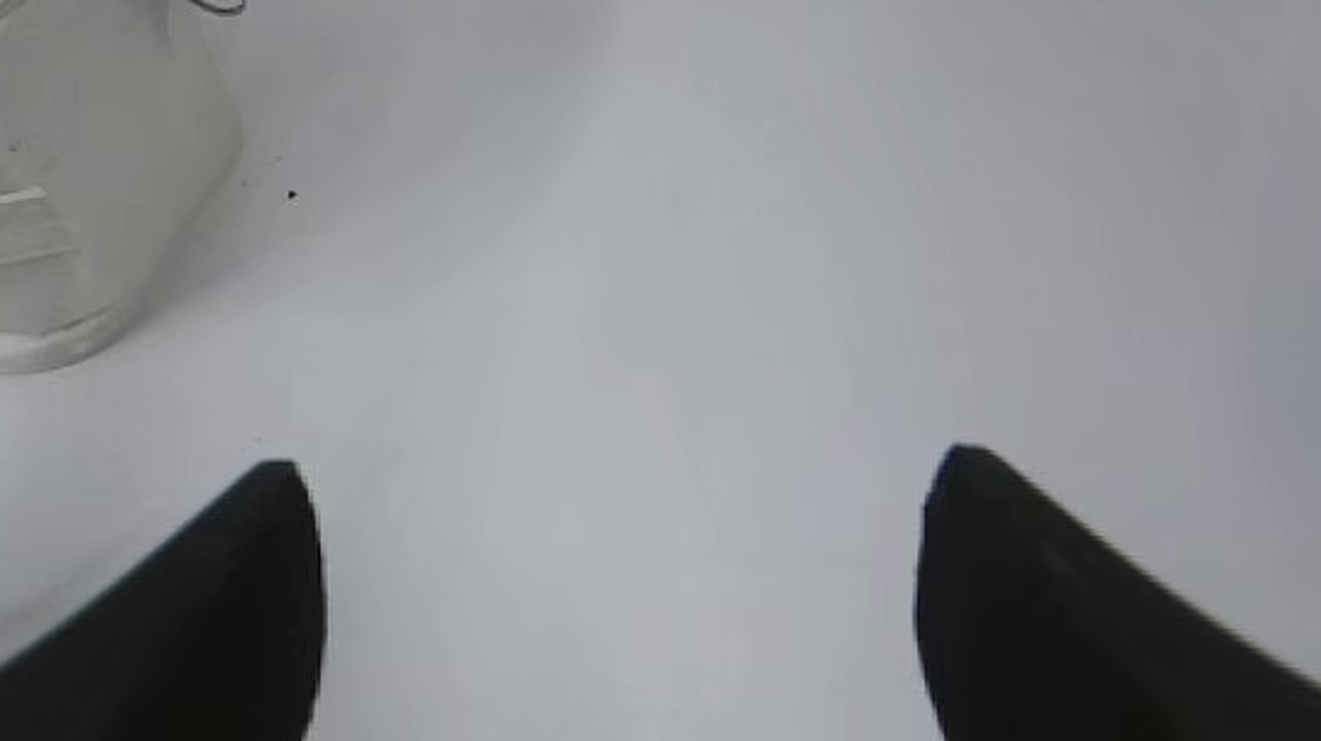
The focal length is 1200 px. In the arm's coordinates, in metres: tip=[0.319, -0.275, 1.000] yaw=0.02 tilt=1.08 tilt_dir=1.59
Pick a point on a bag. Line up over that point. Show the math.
Bag: at (23, 128)
Spot straight below the gripper: below the image
Offset right in the image: about -0.156 m
Offset up in the image: about 0.181 m
Image right, in the arm's axes = (cos(yaw), sin(yaw)) = (cos(0.02), sin(0.02)) = (1.000, 0.020)
Image up, in the arm's axes = (-sin(yaw), cos(yaw)) = (-0.020, 1.000)
Move = offset right * image right + offset up * image up = -0.156 * (1.000, 0.020) + 0.181 * (-0.020, 1.000) = (-0.160, 0.178) m
Target = tip + move = (0.319, -0.275) + (-0.160, 0.178) = (0.159, -0.097) m
Distance to move = sqrt((-0.160)^2 + 0.178^2) = 0.239 m
Lined up already (within 0.02 m)? 0.239 >= 0.02, so no
